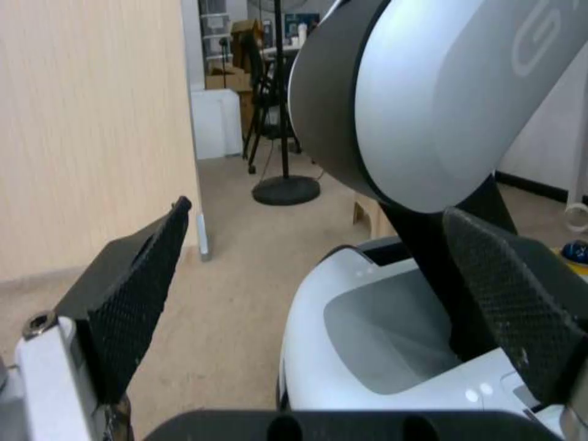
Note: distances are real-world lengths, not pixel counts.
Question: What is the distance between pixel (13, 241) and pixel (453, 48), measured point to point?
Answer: roughly 54 in

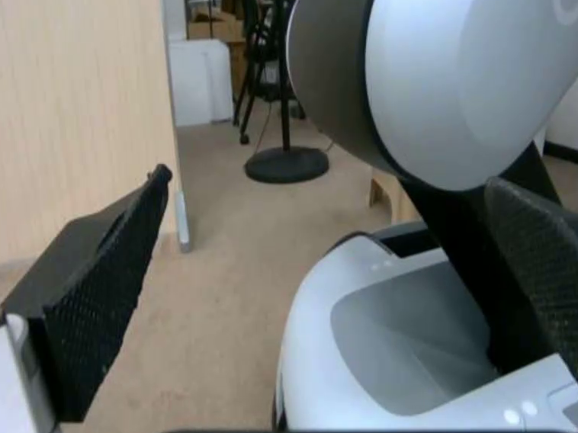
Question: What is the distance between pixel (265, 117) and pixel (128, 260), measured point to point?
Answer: roughly 107 in

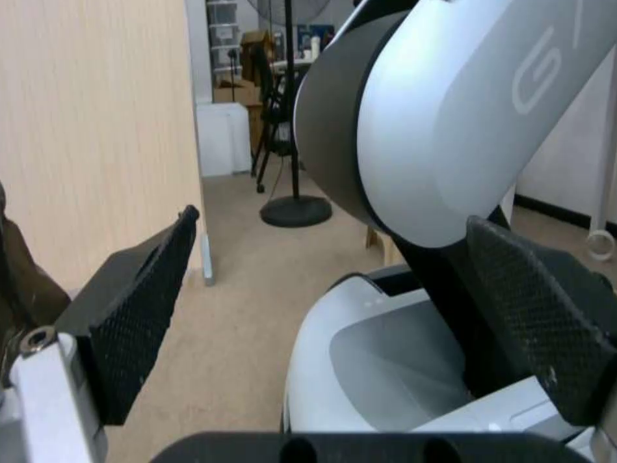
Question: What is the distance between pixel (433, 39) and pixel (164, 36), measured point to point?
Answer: roughly 43 in

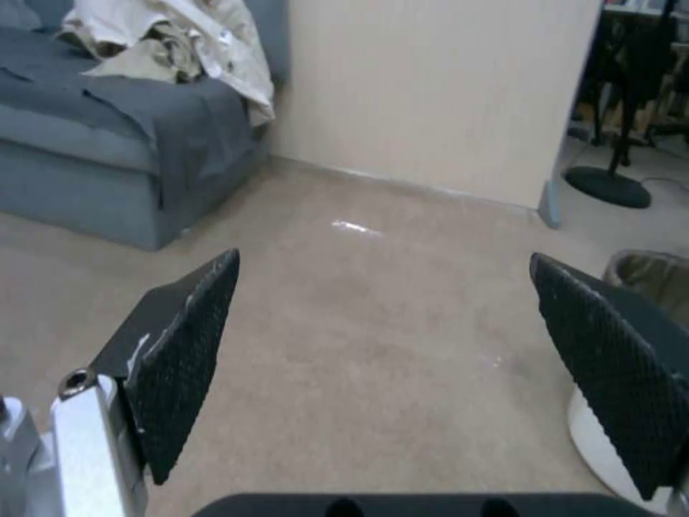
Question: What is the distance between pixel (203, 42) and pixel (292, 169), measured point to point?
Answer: roughly 19 in

